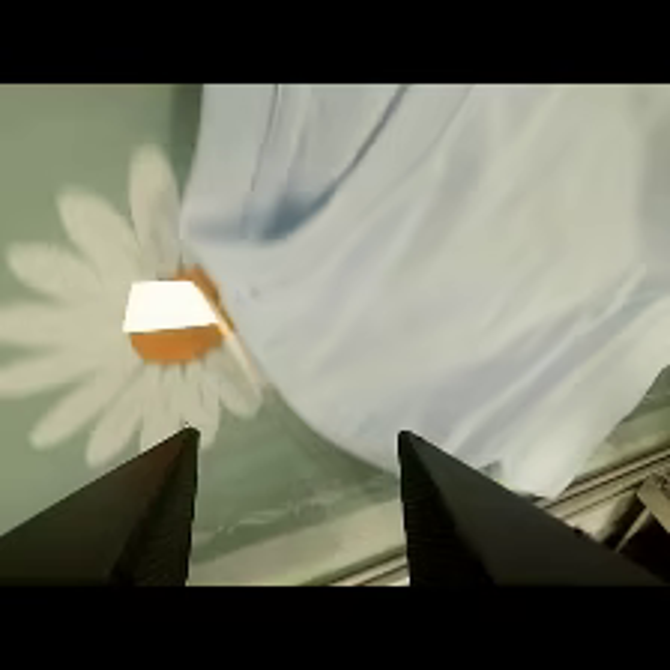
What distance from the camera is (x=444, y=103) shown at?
0.24 m

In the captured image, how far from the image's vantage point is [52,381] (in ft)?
0.72

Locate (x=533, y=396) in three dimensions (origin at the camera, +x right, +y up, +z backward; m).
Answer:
(0.123, -0.028, -0.400)

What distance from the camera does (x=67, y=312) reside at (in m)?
0.21

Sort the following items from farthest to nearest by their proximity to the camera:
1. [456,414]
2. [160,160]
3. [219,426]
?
[456,414]
[219,426]
[160,160]

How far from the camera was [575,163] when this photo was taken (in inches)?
11.85

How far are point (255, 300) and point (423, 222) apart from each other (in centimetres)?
7.3

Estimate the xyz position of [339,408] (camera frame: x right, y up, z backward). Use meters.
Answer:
(0.012, -0.026, -0.307)

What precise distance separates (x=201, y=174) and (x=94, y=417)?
88mm

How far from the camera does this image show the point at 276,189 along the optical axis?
0.23 meters

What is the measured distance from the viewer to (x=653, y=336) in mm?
441

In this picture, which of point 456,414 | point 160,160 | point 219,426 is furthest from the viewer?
point 456,414

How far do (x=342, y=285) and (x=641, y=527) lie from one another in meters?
0.52

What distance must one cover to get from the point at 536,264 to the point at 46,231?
0.720ft

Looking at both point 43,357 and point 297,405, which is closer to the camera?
point 43,357

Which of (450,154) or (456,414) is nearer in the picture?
(450,154)

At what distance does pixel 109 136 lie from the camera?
19.0 cm

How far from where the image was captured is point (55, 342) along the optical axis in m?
0.21

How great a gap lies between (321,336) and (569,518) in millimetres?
362

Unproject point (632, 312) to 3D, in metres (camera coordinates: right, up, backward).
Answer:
(0.181, 0.019, -0.407)

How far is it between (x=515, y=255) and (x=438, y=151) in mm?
80

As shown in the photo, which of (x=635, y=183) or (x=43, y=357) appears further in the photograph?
(x=635, y=183)

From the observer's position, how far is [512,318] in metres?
0.34
